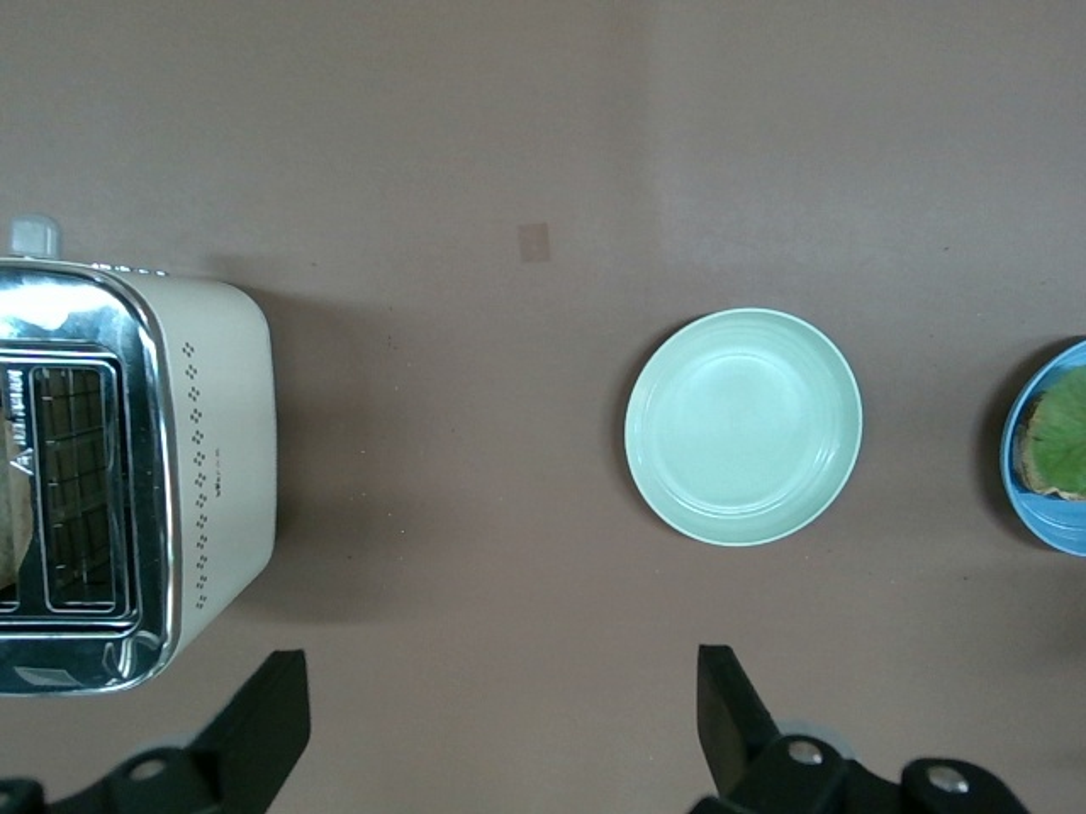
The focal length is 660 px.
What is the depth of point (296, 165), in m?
0.512
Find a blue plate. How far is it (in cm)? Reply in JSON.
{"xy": [1054, 518], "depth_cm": 57.5}
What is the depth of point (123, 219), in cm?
51.1
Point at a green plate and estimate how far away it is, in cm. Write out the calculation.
Location: (744, 414)
Endpoints: (625, 427), (861, 427)
Apparent size = 861 - 625 = 236 px
Physical size ~ 19.9 cm
Distance from the camera = focal length * physical size / apparent size = 660 * 19.9 / 236 = 55.7 cm
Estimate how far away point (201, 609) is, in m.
0.410
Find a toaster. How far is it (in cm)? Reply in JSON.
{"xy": [138, 473], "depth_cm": 36.0}
